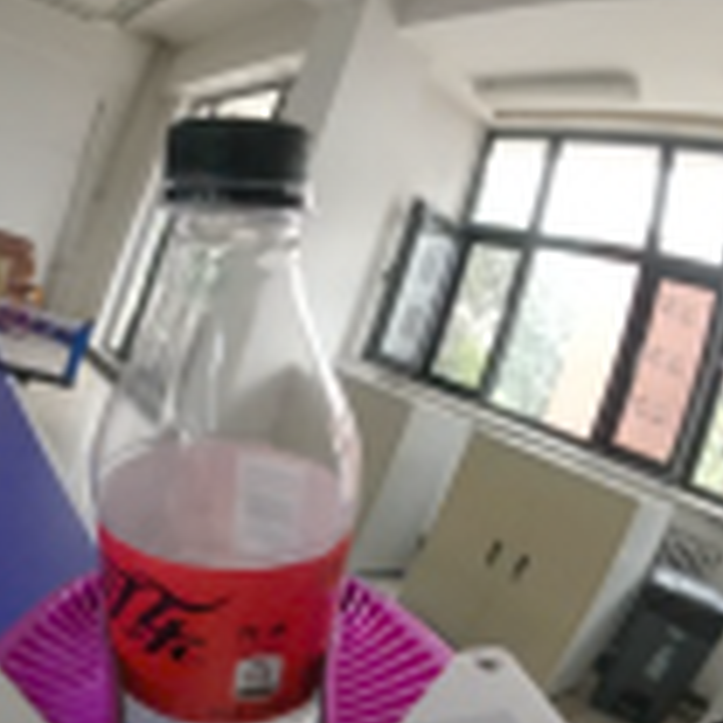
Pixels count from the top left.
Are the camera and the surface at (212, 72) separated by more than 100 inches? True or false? true
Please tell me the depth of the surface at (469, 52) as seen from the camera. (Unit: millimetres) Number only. 3483
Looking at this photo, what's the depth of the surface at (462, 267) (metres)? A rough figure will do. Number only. 4.45
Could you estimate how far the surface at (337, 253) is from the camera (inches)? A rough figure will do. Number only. 140
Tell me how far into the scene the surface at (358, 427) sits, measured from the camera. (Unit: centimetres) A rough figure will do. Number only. 307
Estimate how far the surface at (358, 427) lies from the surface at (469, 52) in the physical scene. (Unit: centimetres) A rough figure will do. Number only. 242
